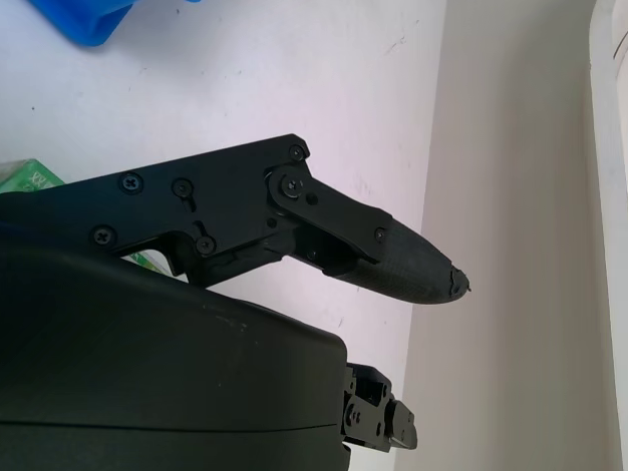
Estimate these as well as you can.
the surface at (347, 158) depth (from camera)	0.378 m
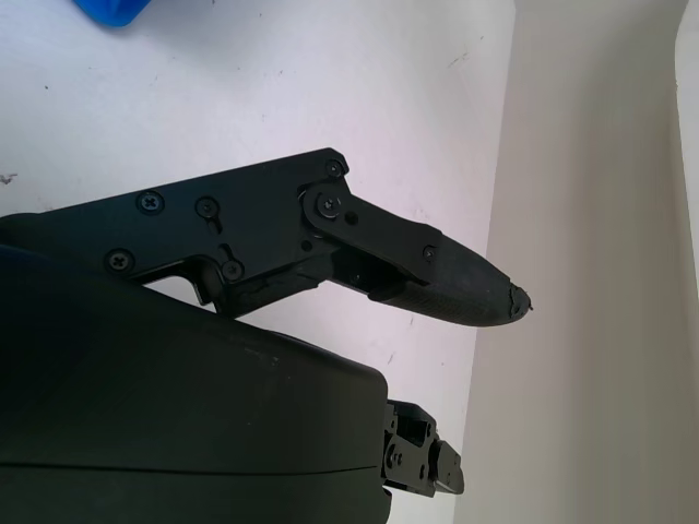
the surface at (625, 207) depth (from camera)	0.524 m
